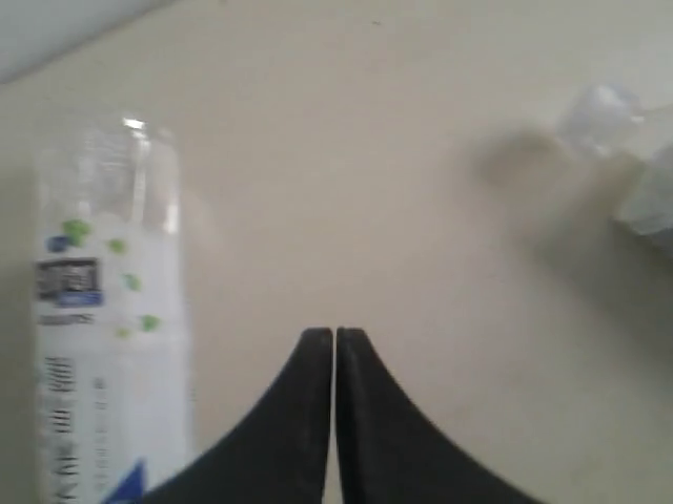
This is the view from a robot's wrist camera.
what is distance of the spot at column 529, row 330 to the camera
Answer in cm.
about 28.4 cm
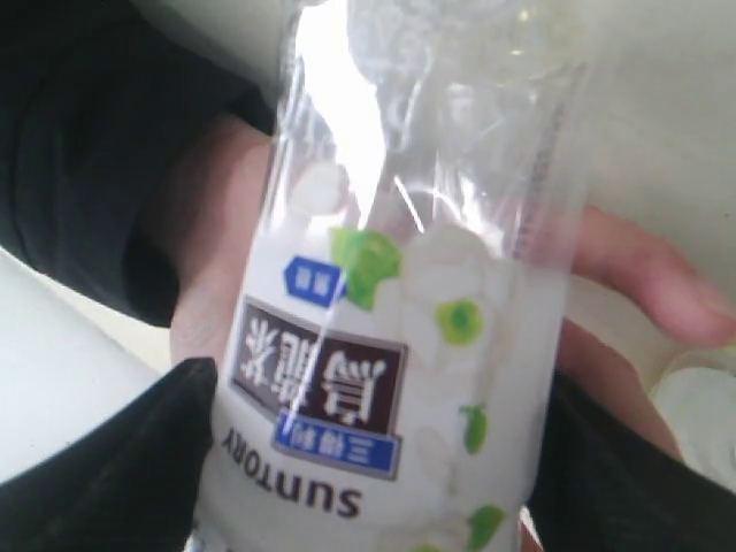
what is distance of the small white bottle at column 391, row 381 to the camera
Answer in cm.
about 7.5 cm
